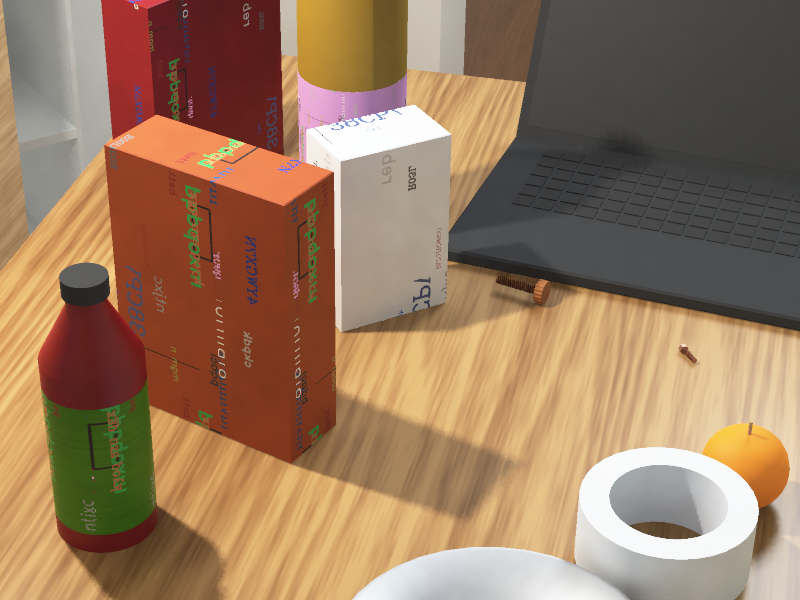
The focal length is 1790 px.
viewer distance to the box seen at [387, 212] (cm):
136
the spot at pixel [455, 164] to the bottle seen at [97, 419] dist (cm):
61
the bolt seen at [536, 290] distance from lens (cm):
142
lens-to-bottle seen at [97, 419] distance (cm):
111
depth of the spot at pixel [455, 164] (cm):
163
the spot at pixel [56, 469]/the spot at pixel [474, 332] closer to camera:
spot at pixel [56, 469]
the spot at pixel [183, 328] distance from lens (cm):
125
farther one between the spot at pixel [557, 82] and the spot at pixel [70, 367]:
spot at pixel [557, 82]
